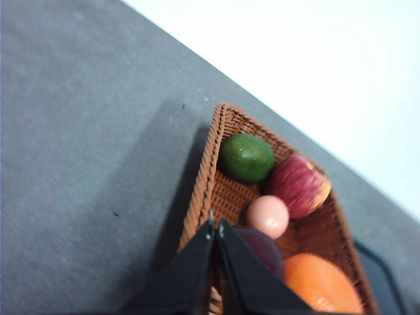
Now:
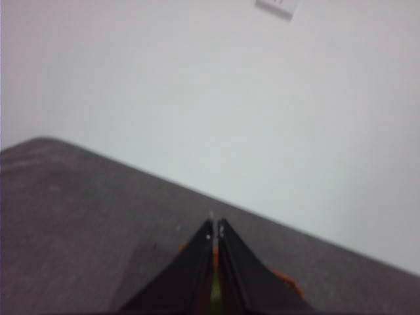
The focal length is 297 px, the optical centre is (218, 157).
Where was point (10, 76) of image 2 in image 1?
out of view
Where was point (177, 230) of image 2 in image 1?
[205, 100]
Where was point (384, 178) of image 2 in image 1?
out of view
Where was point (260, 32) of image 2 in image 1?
out of view
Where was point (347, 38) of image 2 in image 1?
out of view
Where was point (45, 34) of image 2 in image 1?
out of view
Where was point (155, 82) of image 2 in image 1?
out of view
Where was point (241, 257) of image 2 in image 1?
on the gripper
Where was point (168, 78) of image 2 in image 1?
out of view
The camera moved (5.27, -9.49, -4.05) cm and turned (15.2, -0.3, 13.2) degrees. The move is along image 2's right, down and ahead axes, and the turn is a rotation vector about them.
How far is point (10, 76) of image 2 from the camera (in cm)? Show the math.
Match in image 1: out of view, so can't triangulate
Depth ≈ 70.1 cm
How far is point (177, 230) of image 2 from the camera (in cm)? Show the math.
Match in image 1: (205, 100)
Lens distortion: small
With the camera's turn undone = (205, 100) rotated by (-15.2, 0.3, -13.2) degrees = (203, 183)
Parallax in y = 183 − 230 = -47 px
Pixels from centre = 183 − 157 = 26 px
Depth = (focal length × move down − pixels from centre × move ahead) / parallax = (297 × (-9.49) − 26 × (-4.05)) / (-47) = (-2818.53 − (-105.3)) / (-47) = -2713.23 / (-47) = 57.7 cm
